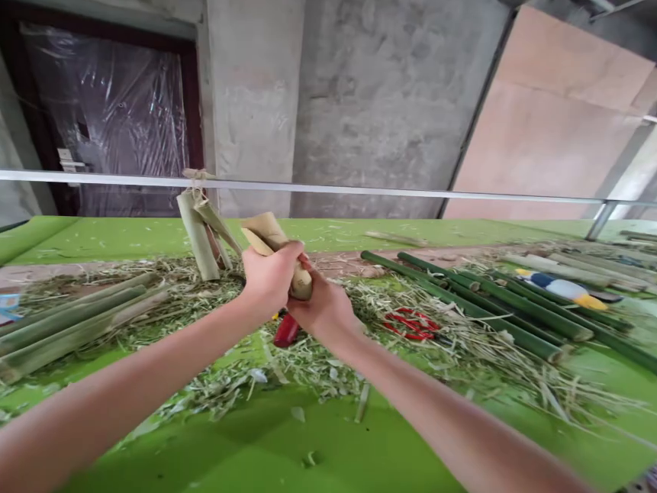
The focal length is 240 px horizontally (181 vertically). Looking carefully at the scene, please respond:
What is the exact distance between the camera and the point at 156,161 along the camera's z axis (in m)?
1.65

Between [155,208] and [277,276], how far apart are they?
2.05 m

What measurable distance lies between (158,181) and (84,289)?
327 mm

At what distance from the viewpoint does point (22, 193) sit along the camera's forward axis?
1.29 metres

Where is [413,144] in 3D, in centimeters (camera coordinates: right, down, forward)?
(88.5, -143.4, 263.8)

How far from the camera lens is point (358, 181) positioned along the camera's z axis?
2500 millimetres

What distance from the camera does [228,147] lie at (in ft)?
4.66

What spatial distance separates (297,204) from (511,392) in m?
2.25

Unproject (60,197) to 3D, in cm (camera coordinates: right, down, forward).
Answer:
(-186.2, -45.1, 149.3)

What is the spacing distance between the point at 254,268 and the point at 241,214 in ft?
5.30

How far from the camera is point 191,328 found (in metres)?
0.20

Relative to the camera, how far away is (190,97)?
1475 millimetres

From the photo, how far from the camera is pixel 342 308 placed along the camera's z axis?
0.28m

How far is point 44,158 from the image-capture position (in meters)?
1.36

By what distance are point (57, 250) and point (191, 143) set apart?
146.6 cm

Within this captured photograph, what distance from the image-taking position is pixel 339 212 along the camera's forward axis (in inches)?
102.08

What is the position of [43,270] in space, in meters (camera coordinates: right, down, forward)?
(-0.635, 0.070, 0.480)
